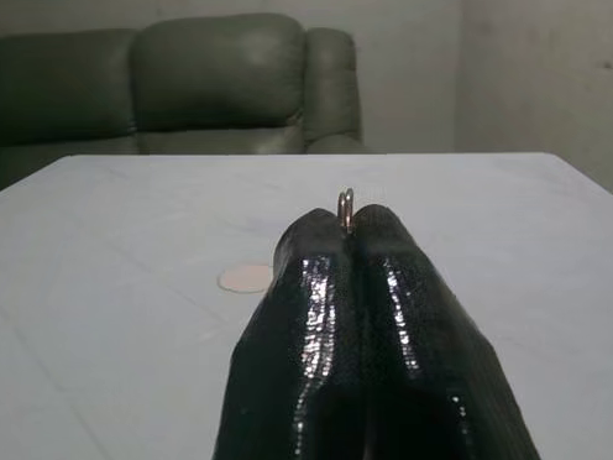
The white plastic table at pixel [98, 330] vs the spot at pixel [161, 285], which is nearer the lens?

The white plastic table at pixel [98, 330].

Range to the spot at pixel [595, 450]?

About 256 millimetres.

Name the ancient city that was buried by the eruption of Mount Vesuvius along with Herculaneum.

Pompeii

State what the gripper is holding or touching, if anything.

It is holding a small, shiny, loop-like metal piece between its fingertips.

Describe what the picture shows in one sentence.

Two shiny black gripper fingers hold a small metal piece above a white table, with a dark green couch and a plain wall behind.

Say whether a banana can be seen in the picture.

No, there isn't one.

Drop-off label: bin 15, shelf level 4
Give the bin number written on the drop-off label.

Bin 15

